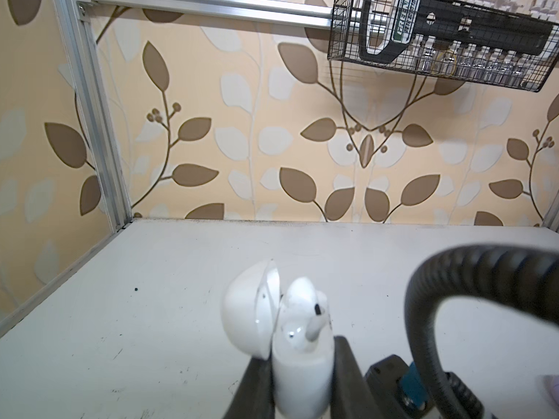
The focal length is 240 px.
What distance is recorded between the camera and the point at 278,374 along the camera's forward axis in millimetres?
76

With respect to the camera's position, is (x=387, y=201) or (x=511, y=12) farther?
(x=387, y=201)

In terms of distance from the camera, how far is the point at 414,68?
1.274ft

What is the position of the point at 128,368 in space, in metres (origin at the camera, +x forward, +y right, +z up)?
(0.291, -0.167, -0.167)

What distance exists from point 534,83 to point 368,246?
1.308 ft

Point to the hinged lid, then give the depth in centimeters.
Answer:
(246,314), 8.0 centimeters

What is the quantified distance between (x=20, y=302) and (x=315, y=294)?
545 millimetres

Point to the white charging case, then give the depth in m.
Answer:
(302,390), 0.073 m

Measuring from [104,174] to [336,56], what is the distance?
550 millimetres

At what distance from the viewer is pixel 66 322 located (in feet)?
1.140

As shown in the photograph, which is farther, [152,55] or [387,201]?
[387,201]

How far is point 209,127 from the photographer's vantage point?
57.7 centimetres

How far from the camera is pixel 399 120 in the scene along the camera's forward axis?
562 millimetres

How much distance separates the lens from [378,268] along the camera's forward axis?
454 mm

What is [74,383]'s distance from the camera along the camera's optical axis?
27.8 centimetres

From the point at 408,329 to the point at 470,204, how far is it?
0.751 metres

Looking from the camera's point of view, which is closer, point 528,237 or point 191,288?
point 191,288

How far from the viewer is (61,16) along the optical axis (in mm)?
484

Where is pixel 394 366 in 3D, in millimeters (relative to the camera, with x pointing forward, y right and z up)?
(139, 69, -88)
